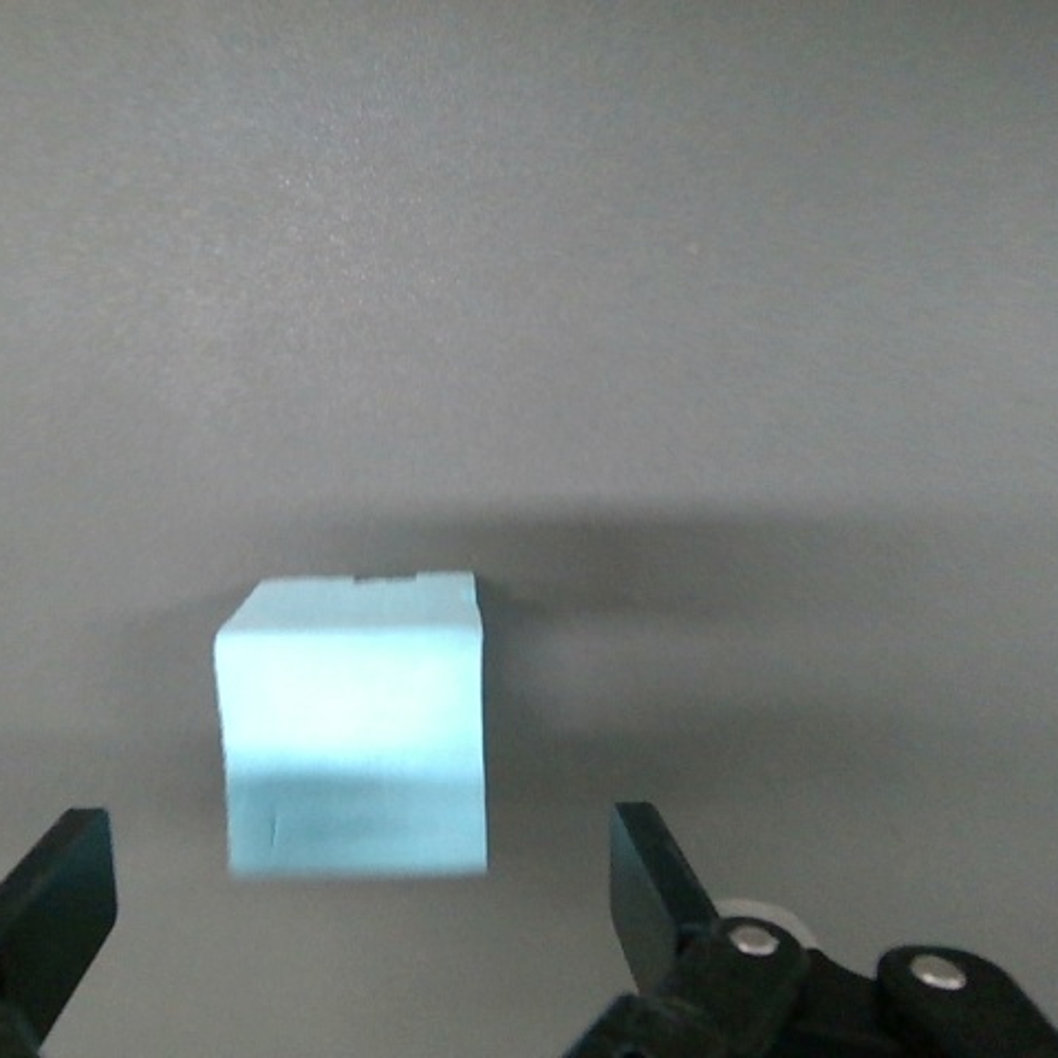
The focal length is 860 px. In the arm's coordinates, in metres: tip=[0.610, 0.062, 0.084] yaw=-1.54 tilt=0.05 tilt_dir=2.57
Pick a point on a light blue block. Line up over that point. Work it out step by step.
Light blue block: pixel (347, 677)
Going straight down, the gripper lands at: (376, 801)
Error right in the picture ≈ -0.005 m
Error up in the picture ≈ 0.028 m
Picture right, in the arm's axes = (cos(yaw), sin(yaw)) = (cos(-1.54), sin(-1.54)) = (0.031, -1.000)
Picture up, in the arm's axes = (-sin(yaw), cos(yaw)) = (1.000, 0.031)
Move = error right * picture right + error up * picture up = -0.005 * (0.031, -1.000) + 0.028 * (1.000, 0.031) = (0.028, 0.006) m
New position = tip + move = (0.610, 0.062) + (0.028, 0.006) = (0.638, 0.068) m
Length of the move = sqrt(0.028^2 + 0.006^2) = 0.029 m
Lined up before the move (within 0.02 m)? 0.029 >= 0.02, so no
